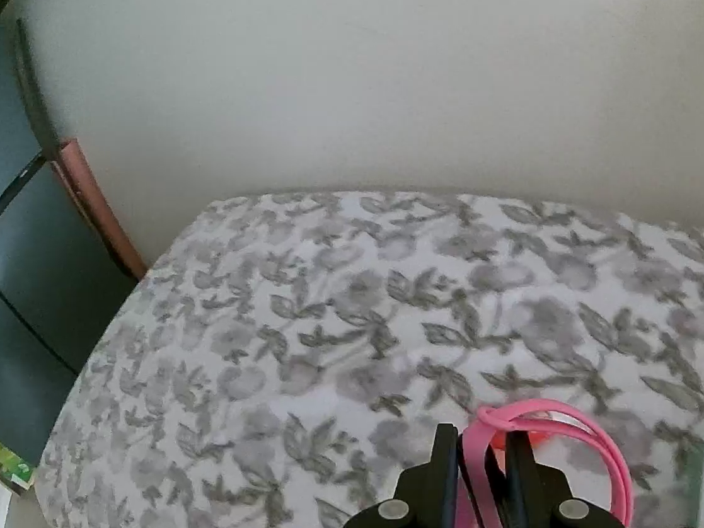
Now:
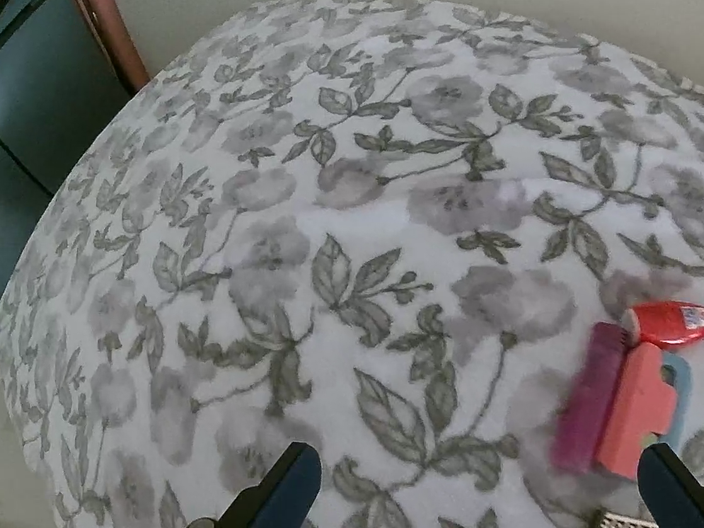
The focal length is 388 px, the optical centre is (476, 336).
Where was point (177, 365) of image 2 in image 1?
[204, 506]
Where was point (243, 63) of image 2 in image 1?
[214, 269]
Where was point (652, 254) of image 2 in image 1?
[507, 381]
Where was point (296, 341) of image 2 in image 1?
[279, 484]
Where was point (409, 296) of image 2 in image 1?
[343, 448]
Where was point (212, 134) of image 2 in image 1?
[202, 337]
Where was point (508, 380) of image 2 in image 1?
hidden
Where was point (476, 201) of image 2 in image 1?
[378, 375]
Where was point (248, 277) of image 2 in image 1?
[243, 446]
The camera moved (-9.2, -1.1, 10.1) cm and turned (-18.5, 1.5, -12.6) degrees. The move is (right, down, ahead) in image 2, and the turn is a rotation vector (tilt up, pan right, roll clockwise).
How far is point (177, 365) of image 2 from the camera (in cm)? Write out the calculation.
In image 1: (204, 506)
Lens distortion: too large to triangulate
Estimated depth ≈ 20.1 cm
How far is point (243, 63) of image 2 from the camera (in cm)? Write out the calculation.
In image 1: (214, 269)
Lens distortion: too large to triangulate
Estimated depth ≈ 31.7 cm
